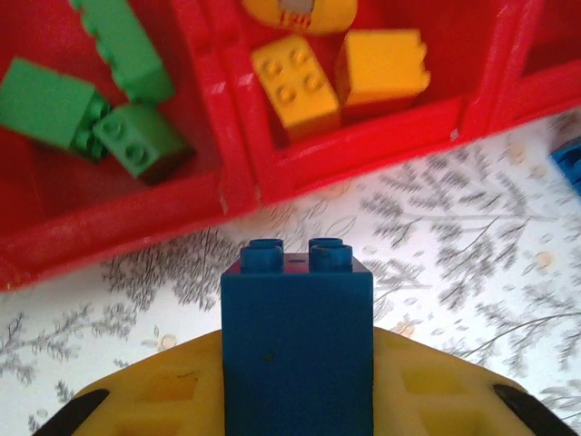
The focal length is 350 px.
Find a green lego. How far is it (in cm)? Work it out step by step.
Pixel: (49, 106)
Endpoints: (45, 142), (69, 76)
Size in the image = √((69 − 45)² + (142 − 76)²) = 70 px
Physical size ≈ 3.3 cm
Depth = focal length × physical size ÷ size in the image = 350 × 3.3 ÷ 70 = 16.5 cm
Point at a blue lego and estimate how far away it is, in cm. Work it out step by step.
Pixel: (297, 312)
Endpoints: (222, 336), (372, 336)
Size in the image = 372 − 222 = 150 px
Physical size ≈ 3.1 cm
Depth = focal length × physical size ÷ size in the image = 350 × 3.1 ÷ 150 = 7.2 cm
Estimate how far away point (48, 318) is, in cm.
18.1
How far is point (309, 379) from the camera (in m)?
0.073
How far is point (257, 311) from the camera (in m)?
0.073
